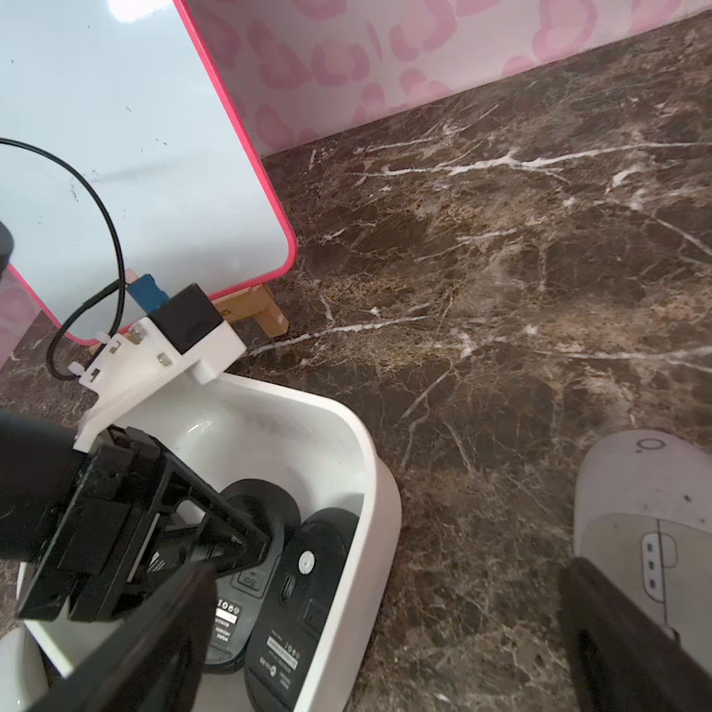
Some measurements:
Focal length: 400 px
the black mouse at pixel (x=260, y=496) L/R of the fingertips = left
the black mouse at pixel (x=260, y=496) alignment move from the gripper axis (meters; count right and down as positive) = (-0.074, 0.091)
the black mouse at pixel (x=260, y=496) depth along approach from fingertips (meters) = 0.118
